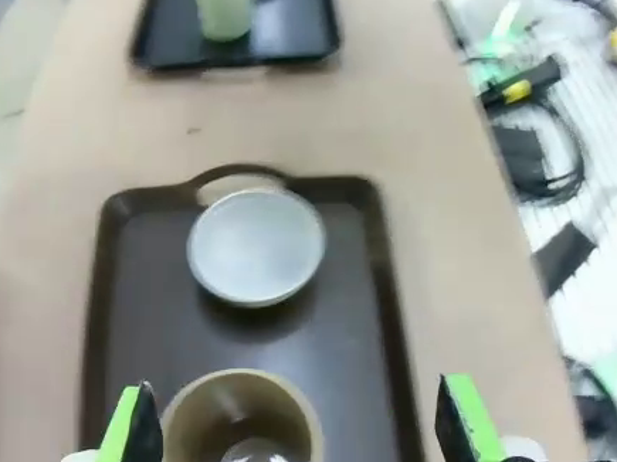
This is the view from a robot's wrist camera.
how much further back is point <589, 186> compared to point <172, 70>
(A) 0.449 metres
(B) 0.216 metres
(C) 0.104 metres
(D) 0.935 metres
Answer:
(C) 0.104 metres
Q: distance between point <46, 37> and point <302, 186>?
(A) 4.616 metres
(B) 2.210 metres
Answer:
(B) 2.210 metres
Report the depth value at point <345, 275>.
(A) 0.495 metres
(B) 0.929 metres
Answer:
(A) 0.495 metres
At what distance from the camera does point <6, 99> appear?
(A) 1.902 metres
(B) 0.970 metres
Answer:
(A) 1.902 metres
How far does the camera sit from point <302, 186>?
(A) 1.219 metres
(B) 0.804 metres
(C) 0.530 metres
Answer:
(C) 0.530 metres
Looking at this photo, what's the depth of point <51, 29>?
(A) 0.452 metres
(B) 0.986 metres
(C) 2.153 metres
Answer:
(C) 2.153 metres
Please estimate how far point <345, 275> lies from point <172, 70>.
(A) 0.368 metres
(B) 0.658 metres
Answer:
(A) 0.368 metres
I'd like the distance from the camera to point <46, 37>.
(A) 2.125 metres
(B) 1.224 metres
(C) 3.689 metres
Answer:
(A) 2.125 metres
